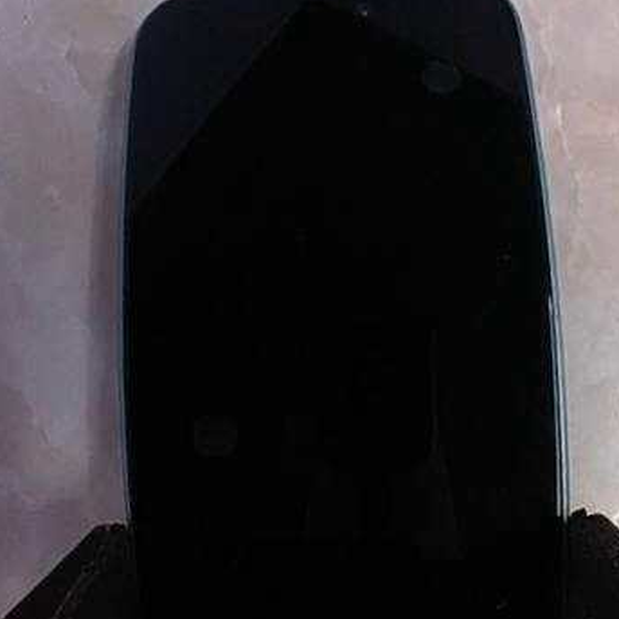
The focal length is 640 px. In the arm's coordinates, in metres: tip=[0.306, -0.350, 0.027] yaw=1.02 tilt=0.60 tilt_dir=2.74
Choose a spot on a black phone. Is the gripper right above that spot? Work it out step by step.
Black phone: pixel (344, 400)
Spot straight below the gripper: (348, 558)
Offset right in the picture ~ 0.001 m
Offset up in the picture ~ 0.027 m
Picture right, in the arm's axes = (cos(yaw), sin(yaw)) = (cos(1.02), sin(1.02)) = (0.523, 0.852)
Picture up, in the arm's axes = (-sin(yaw), cos(yaw)) = (-0.852, 0.523)
Move = offset right * picture right + offset up * picture up = 0.001 * (0.523, 0.852) + 0.027 * (-0.852, 0.523) = (-0.022, 0.015) m
Target = tip + move = (0.306, -0.350) + (-0.022, 0.015) = (0.284, -0.335) m
Distance to move = sqrt((-0.022)**2 + 0.015**2) = 0.027 m
Lined up (within 0.02 m)? 0.027 >= 0.02, so no
